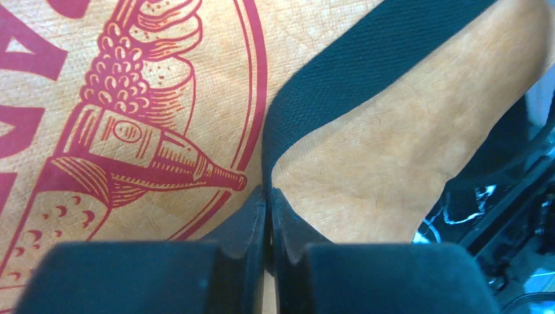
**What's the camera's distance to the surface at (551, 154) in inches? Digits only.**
10

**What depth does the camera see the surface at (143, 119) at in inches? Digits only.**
4

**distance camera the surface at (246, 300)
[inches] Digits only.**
2

